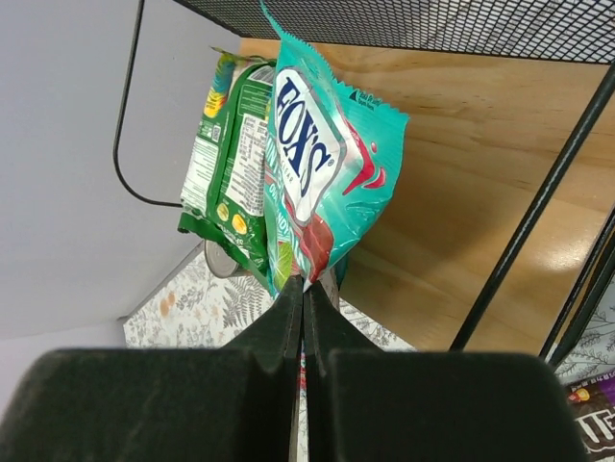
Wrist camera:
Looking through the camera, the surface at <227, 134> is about 27.5 cm away.
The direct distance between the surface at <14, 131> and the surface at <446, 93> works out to 37.5 cm.
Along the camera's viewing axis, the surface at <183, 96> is 38.1 cm out.
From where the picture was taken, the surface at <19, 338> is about 82.8 cm away.
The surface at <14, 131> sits 34.5 cm from the camera.
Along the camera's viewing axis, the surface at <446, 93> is 19.3 cm out.
